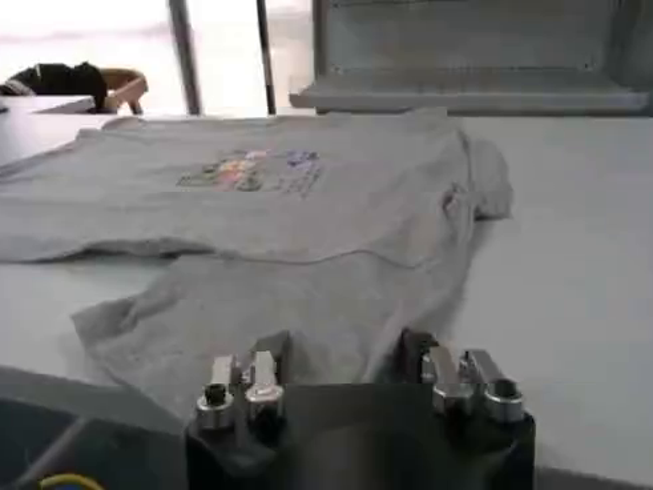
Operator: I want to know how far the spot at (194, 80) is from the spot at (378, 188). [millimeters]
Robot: 1832mm.
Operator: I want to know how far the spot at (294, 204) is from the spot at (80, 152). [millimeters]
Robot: 379mm.
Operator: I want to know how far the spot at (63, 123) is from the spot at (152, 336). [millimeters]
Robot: 732mm.
